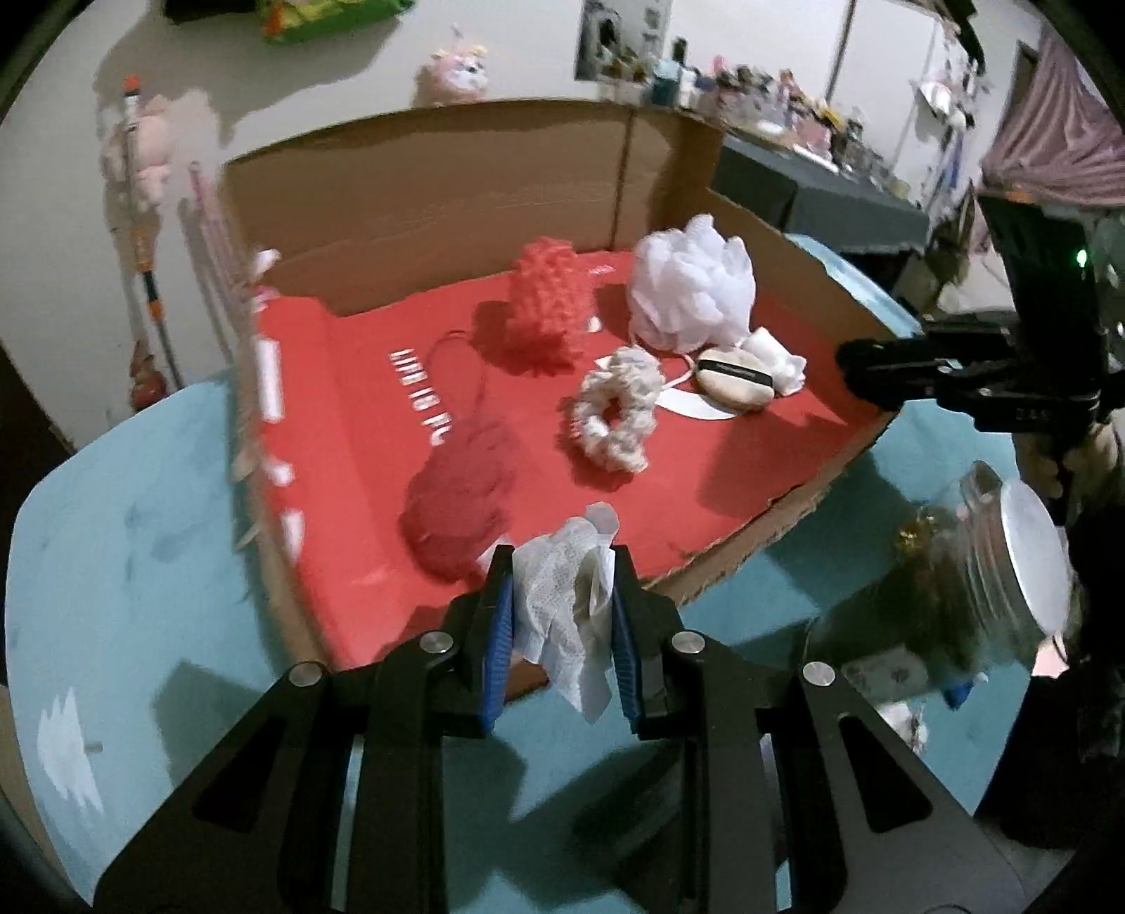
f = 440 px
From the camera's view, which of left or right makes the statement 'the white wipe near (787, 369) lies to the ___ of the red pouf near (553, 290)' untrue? left
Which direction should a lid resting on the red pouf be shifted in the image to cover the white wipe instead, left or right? right
